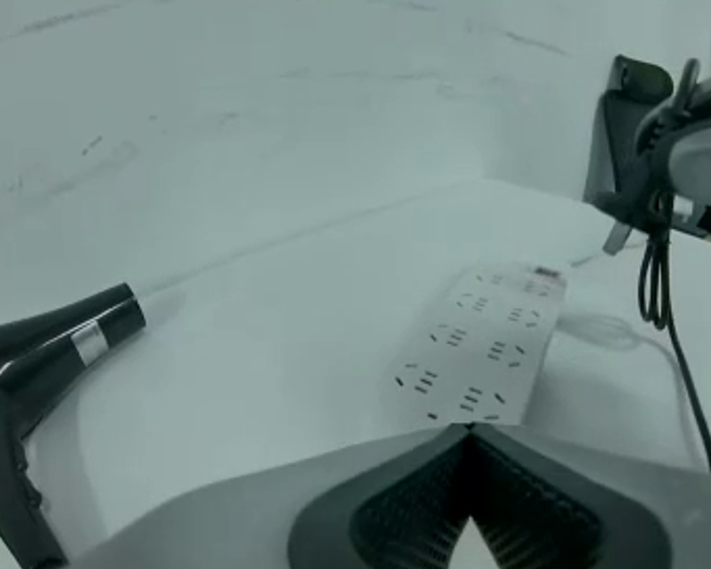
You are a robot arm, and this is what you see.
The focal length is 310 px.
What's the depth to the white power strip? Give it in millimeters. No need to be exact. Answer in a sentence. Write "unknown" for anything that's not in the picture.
Relative to the camera, the white power strip sits at a depth of 194 mm.
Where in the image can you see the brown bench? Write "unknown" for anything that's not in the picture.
unknown
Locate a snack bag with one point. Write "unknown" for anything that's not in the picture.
unknown
